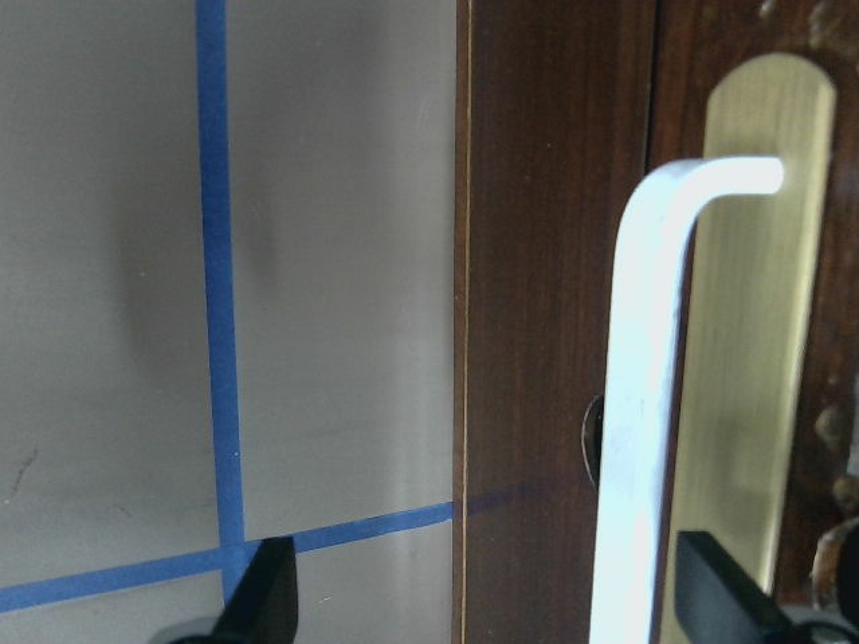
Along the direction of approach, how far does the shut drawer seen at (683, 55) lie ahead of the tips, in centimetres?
Close to 0.6 cm.
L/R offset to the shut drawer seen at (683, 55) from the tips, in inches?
For the shut drawer seen at (683, 55): 1.9 in right.
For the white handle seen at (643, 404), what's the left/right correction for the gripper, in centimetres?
Estimate: 3.1 cm right.
